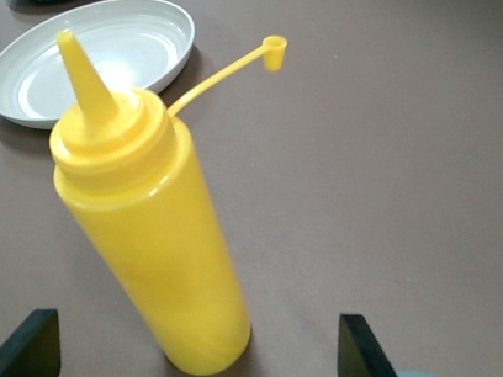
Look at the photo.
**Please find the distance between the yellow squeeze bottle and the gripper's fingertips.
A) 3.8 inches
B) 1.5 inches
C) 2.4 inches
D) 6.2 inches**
C)

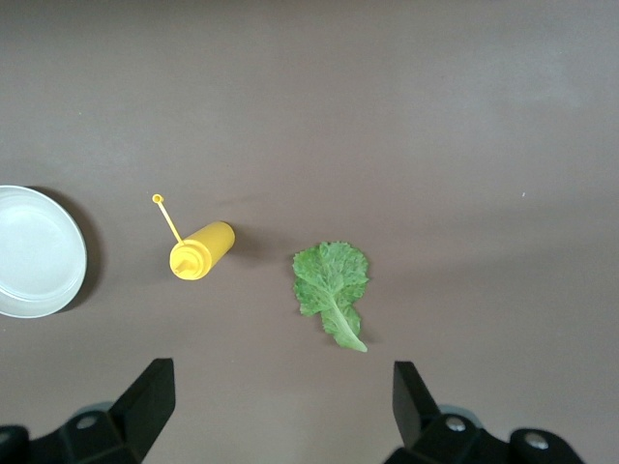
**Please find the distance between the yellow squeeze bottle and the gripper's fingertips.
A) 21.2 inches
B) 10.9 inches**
B)

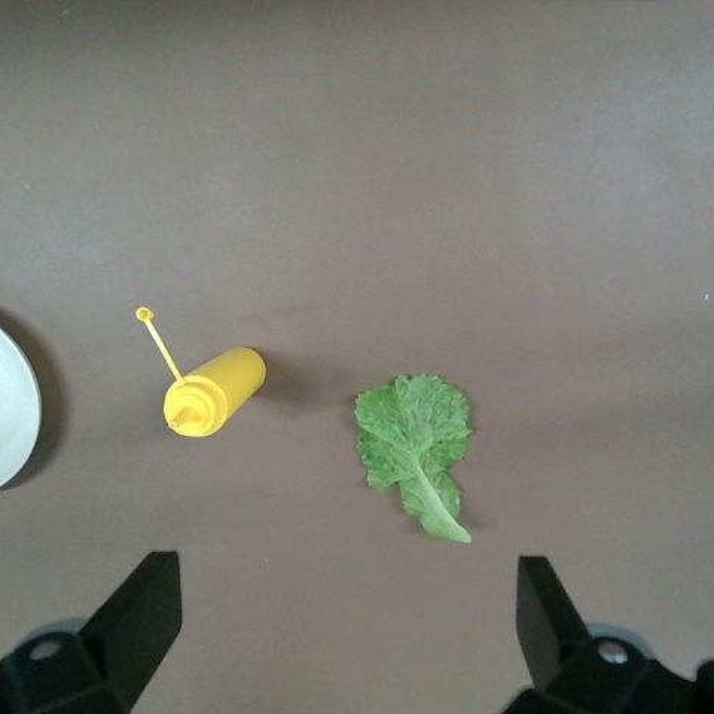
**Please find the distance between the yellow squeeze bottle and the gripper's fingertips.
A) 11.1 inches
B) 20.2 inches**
A)

